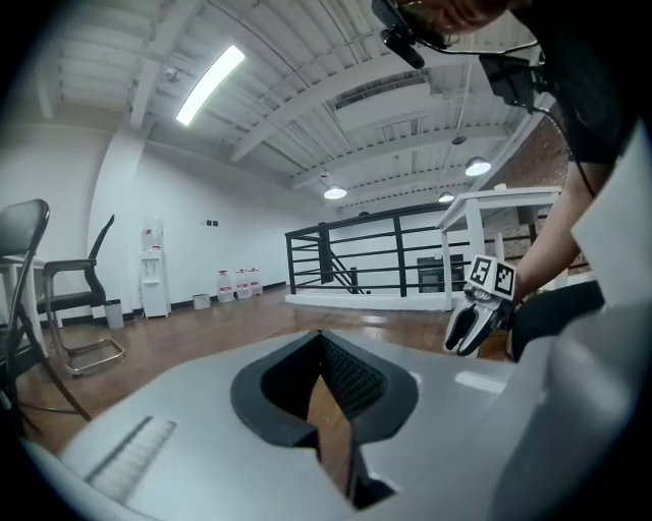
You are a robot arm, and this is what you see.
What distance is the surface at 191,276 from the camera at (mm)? about 1971 millimeters
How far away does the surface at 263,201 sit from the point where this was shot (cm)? about 330.7 centimeters
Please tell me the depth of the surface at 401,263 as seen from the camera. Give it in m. about 1.395 meters
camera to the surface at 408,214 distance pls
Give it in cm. about 136.2 centimeters
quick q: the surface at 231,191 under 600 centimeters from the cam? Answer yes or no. yes
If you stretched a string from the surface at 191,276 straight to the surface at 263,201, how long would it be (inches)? about 86.1 inches
